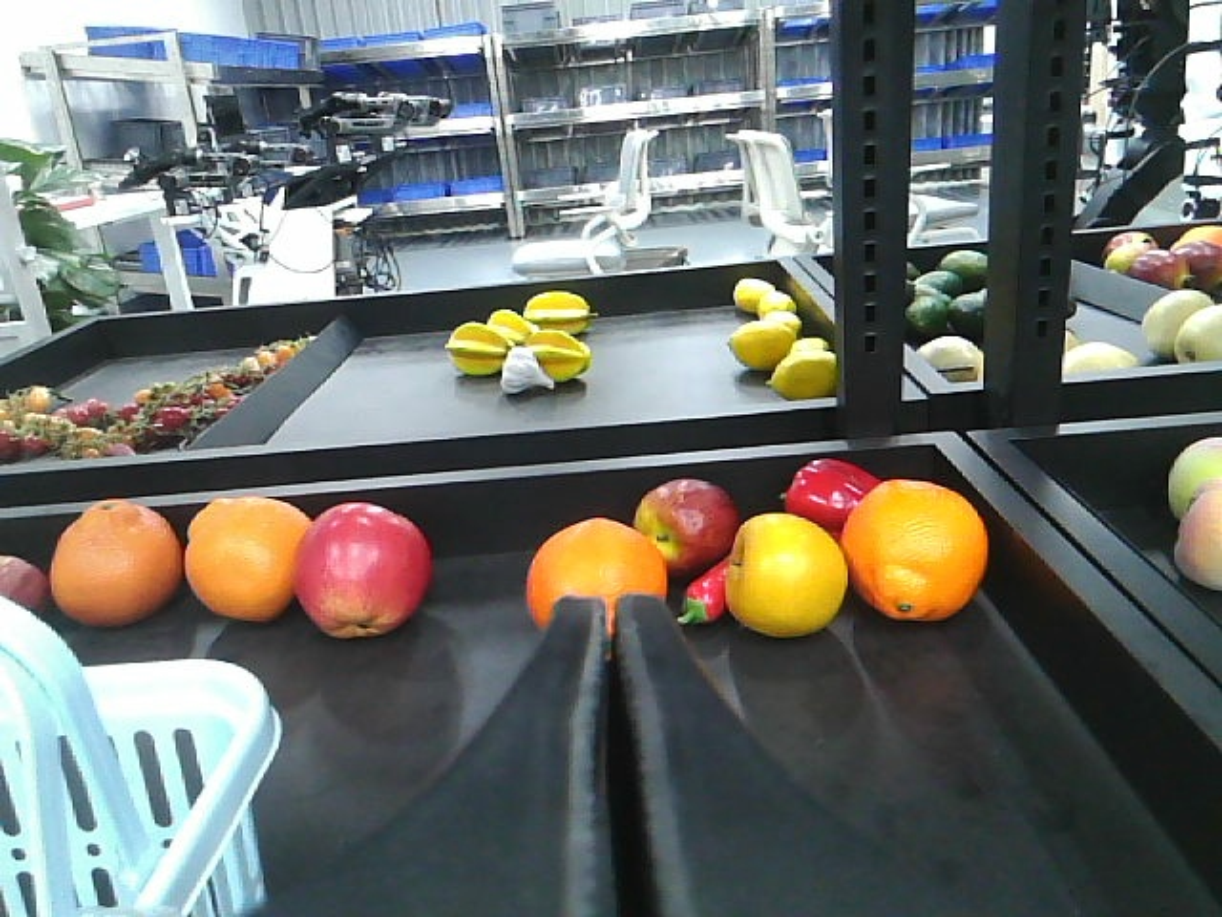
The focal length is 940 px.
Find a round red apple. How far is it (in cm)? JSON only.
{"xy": [27, 581], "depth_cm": 72.8}
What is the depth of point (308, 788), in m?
0.55
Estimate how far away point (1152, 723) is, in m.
0.47
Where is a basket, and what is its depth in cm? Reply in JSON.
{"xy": [163, 820], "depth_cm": 40.1}
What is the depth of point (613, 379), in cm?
124.4
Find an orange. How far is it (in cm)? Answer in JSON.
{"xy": [913, 539], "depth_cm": 61.7}
